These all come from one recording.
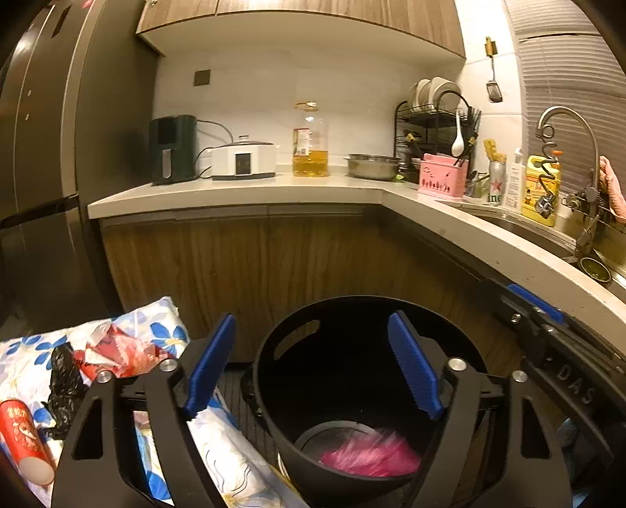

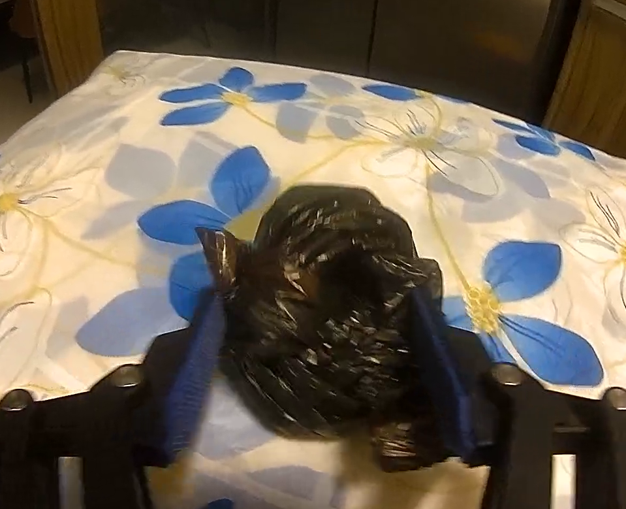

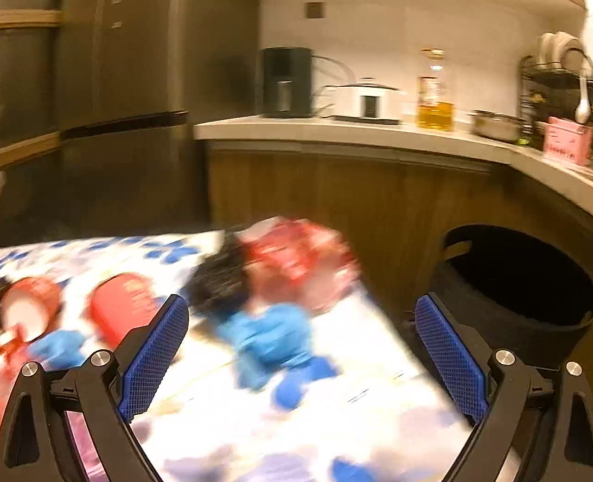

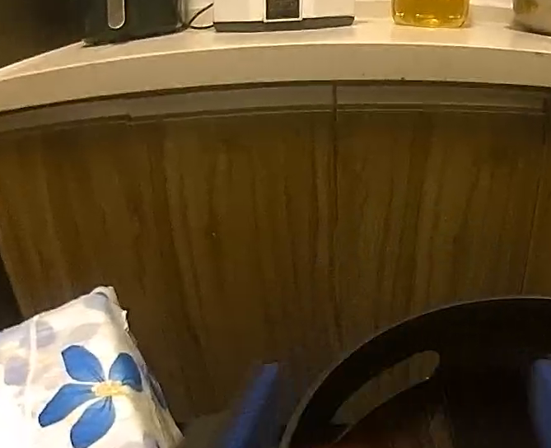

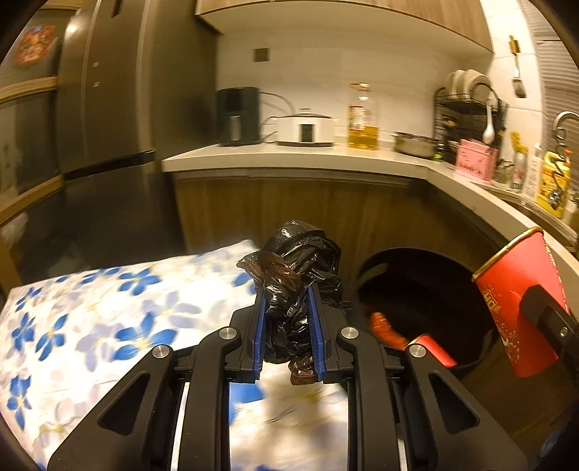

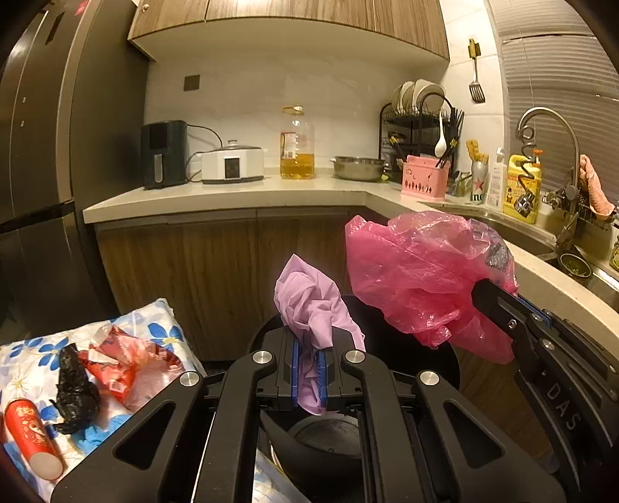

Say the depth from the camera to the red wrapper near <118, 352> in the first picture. ~17.4 cm
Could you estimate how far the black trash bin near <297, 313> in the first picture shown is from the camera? ~26.5 cm
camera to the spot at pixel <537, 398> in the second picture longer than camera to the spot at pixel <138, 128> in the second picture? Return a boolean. False
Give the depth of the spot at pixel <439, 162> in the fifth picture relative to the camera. ~94.3 cm
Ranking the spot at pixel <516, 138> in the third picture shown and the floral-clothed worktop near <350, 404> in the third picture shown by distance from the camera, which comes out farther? The spot at pixel <516, 138> in the third picture shown
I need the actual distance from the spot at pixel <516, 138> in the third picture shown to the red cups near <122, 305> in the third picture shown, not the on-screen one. ~132.2 cm
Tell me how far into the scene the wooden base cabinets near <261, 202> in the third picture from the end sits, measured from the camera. ~73.2 cm
